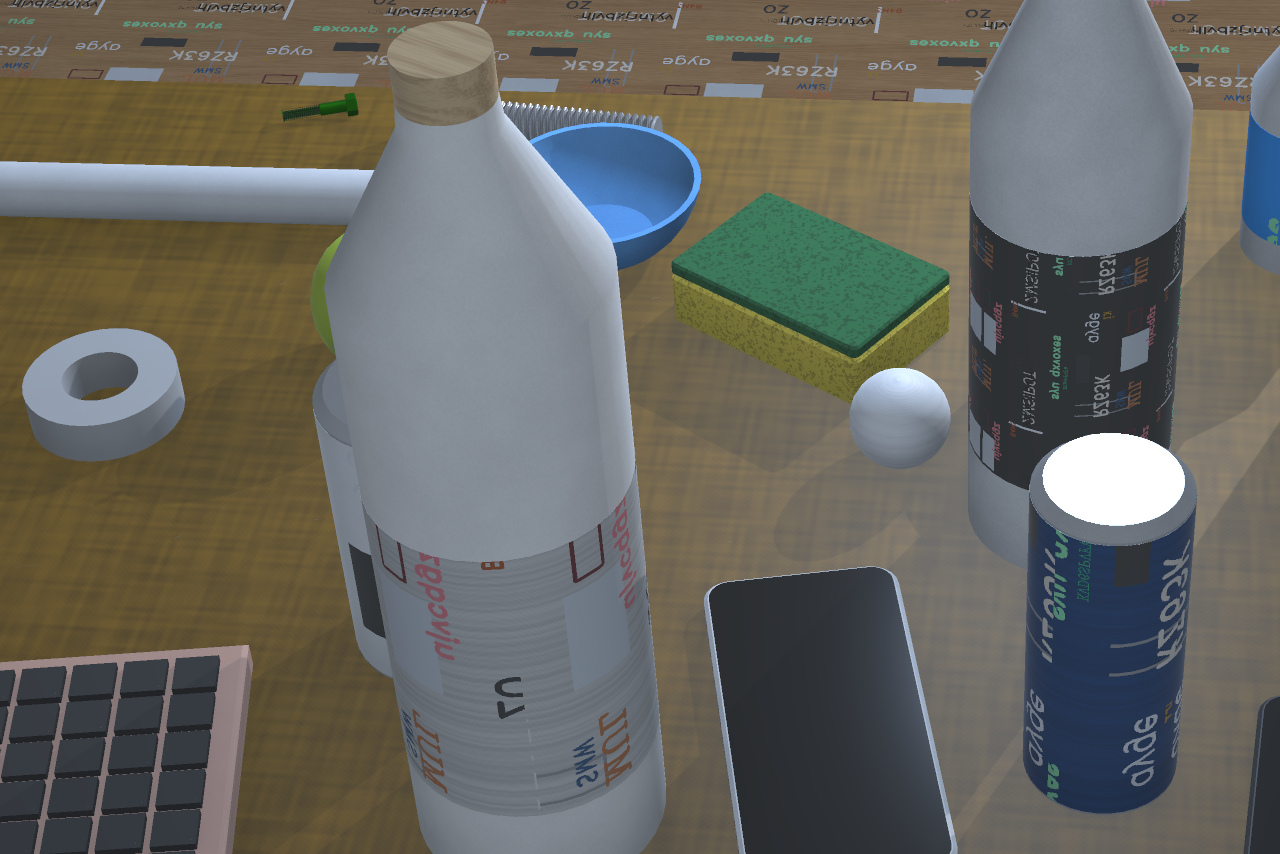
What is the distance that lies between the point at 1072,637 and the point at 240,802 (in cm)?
30.3

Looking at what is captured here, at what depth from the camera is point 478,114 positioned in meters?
0.790

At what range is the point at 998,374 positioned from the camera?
3.321 feet

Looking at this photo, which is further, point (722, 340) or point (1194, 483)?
point (722, 340)

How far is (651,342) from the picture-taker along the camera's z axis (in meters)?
1.184

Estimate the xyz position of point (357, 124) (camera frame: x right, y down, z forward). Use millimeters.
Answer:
(-134, -143, 1327)

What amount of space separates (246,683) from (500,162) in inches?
12.04

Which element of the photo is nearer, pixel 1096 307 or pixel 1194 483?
pixel 1194 483

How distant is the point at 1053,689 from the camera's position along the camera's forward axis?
36.69 inches

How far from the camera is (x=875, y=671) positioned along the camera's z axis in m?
1.014

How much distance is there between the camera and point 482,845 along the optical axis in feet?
3.096

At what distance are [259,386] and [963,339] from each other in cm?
29.6

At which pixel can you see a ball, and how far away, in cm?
(899, 418), 108.4 cm

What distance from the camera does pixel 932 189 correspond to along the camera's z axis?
1.254 meters

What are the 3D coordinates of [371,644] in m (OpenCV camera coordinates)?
(-0.099, 0.080, 1.030)

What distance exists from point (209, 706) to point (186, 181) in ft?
1.076

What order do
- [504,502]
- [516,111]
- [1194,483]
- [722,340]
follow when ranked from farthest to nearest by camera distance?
[516,111], [722,340], [1194,483], [504,502]

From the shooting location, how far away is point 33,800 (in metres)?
0.982
